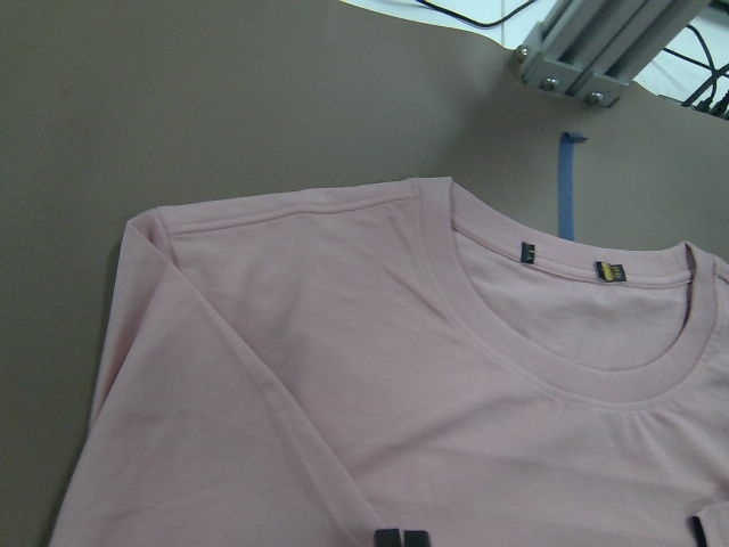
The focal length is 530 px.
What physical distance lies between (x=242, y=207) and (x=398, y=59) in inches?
5.60

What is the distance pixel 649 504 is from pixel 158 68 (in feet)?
1.087

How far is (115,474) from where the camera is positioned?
0.205m

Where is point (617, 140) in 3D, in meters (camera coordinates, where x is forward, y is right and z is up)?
(0.344, 0.164, 0.088)

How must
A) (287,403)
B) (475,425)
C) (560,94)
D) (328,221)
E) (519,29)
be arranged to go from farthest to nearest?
(519,29) → (560,94) → (328,221) → (475,425) → (287,403)

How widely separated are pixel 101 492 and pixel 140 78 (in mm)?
201

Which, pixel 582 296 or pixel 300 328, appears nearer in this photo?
pixel 300 328

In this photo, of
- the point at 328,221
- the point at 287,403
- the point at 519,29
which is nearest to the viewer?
the point at 287,403

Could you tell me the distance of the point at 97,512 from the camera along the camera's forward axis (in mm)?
199

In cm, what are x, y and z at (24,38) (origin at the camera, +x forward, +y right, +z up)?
(26.7, -17.3, 12.1)

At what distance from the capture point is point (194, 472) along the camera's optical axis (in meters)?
0.212

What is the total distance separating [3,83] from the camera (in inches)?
10.04

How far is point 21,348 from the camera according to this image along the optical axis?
21.4 cm

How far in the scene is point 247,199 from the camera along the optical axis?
26.4 cm

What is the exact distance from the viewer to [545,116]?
336 millimetres

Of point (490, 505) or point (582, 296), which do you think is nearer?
point (490, 505)

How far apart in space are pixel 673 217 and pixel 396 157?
0.181 metres

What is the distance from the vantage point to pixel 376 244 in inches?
10.69

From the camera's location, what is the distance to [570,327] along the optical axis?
0.921 feet

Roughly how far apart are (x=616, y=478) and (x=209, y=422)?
7.62 inches

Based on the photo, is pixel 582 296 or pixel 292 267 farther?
pixel 582 296

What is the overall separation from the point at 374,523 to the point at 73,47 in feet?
0.898

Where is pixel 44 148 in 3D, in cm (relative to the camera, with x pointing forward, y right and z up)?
(24.8, -15.0, 6.0)
